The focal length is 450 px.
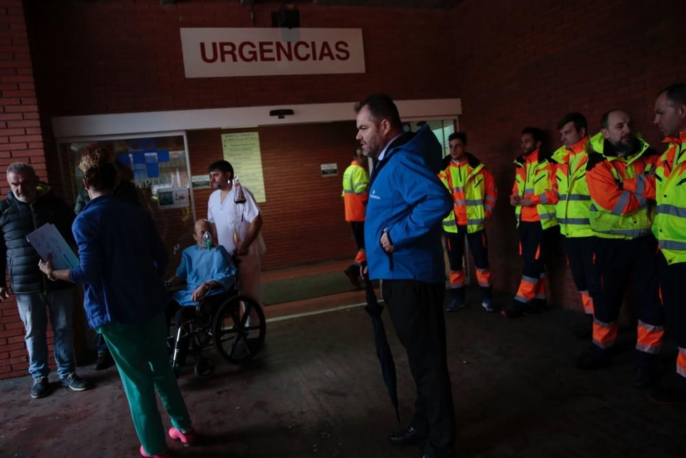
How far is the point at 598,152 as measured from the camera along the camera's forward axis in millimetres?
3291

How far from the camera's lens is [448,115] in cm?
619

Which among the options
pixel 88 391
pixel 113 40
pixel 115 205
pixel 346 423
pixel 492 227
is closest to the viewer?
pixel 115 205

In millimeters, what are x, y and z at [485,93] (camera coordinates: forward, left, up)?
(5750, -1817, 1734)

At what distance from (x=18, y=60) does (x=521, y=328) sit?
545cm

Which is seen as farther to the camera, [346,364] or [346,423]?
[346,364]

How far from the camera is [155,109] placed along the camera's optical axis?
5090 millimetres

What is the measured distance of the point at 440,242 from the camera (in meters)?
2.45

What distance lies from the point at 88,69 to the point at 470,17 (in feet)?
15.1

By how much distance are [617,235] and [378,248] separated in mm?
1969

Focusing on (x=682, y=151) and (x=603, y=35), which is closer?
(x=682, y=151)

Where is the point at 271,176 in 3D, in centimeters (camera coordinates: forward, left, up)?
(911, 145, 105)

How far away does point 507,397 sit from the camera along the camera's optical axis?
3.11 m

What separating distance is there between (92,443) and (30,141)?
2.93 meters

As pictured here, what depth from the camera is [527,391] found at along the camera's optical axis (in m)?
3.17

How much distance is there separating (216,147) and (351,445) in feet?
23.3

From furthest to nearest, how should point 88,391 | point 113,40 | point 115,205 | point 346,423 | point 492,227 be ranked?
1. point 492,227
2. point 113,40
3. point 88,391
4. point 346,423
5. point 115,205

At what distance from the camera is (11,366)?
4352 millimetres

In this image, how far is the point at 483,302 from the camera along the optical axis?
202 inches

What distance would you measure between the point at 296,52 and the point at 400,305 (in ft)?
14.0

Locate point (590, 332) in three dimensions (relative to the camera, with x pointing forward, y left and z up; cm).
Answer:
(399, -219, -92)

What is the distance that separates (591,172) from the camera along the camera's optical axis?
3217 mm

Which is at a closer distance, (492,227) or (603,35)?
(603,35)
